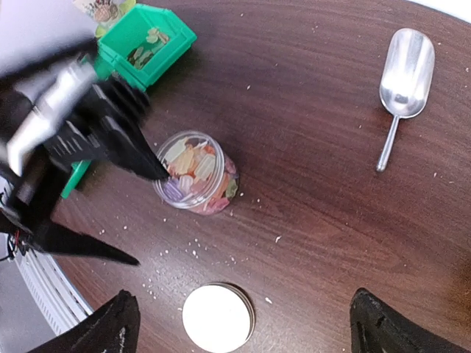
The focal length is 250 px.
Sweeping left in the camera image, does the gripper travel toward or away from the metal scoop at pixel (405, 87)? Away from.
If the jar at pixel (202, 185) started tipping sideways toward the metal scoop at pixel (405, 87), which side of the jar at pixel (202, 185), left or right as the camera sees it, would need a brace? Right.
